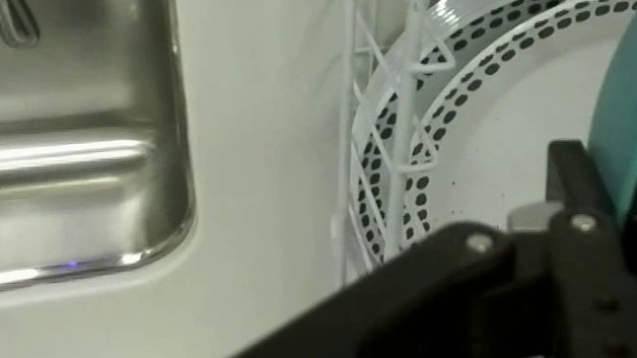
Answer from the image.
1. Which has the lower depth value, pixel (192, 146) or pixel (616, 175)?
pixel (616, 175)
2. How far is it from pixel (228, 66) over to pixel (501, 37)?
about 17 cm
3. By what amount is pixel (237, 62) deeper than pixel (501, 37)?
about 10 cm
